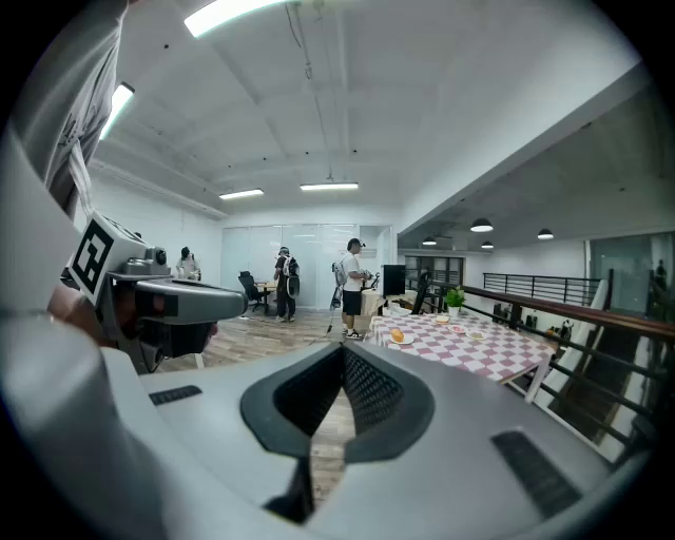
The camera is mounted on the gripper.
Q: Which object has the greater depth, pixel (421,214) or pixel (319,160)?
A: pixel (319,160)
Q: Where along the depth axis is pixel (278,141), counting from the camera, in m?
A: 2.81 metres
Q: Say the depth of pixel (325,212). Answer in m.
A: 4.37 metres
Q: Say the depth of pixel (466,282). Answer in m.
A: 5.91 metres
